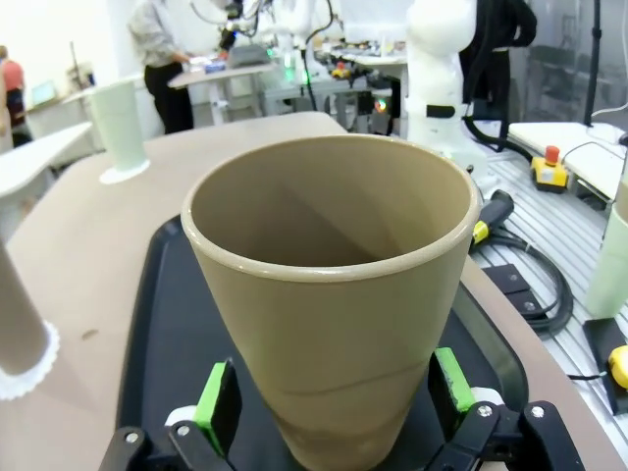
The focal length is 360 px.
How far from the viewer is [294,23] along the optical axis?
1709mm

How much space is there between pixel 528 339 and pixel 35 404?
387mm

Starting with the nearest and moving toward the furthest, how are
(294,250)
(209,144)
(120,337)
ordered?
1. (294,250)
2. (120,337)
3. (209,144)

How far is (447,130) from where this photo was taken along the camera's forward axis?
62.3cm

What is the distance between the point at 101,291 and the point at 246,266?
31.4 centimetres

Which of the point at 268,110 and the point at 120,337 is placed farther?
the point at 268,110

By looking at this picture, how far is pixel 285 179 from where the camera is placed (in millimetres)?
135

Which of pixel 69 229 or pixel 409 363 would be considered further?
pixel 69 229

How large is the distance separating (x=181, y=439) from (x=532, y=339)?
24.7 centimetres

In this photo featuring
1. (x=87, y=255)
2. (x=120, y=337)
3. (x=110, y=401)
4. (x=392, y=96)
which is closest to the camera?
(x=110, y=401)

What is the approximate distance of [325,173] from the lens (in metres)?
0.139

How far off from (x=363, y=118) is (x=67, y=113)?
3.131 metres

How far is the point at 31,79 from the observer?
304.1 cm

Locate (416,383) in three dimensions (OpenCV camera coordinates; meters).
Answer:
(0.036, 0.050, 0.115)

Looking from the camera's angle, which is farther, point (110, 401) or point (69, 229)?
point (69, 229)

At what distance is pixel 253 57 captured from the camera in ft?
5.935

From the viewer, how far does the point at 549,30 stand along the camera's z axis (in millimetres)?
2361

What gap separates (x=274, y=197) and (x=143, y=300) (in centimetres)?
20.6

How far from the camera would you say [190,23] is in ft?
11.949

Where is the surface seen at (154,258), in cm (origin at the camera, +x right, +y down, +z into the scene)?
(-15.9, 1.7, 33.4)

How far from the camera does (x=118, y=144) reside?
0.550m

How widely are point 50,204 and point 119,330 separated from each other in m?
0.410

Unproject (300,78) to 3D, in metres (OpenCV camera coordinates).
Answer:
(-0.072, -0.902, 1.846)
